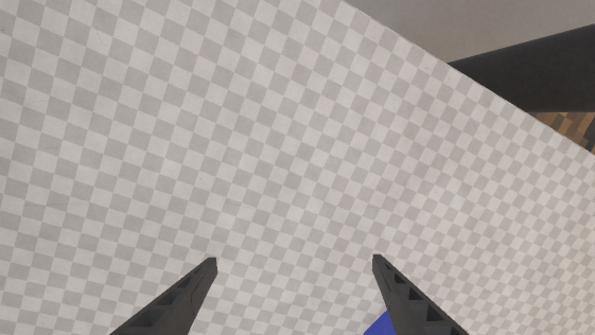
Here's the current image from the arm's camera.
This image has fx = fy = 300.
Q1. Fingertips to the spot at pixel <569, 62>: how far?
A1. 355 millimeters

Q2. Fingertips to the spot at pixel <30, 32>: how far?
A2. 219 millimeters

